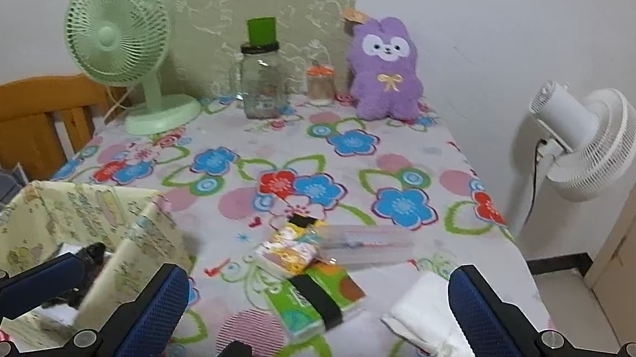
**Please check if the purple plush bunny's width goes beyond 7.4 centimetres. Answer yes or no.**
Yes

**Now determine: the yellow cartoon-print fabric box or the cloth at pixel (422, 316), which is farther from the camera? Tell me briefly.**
The yellow cartoon-print fabric box is deeper.

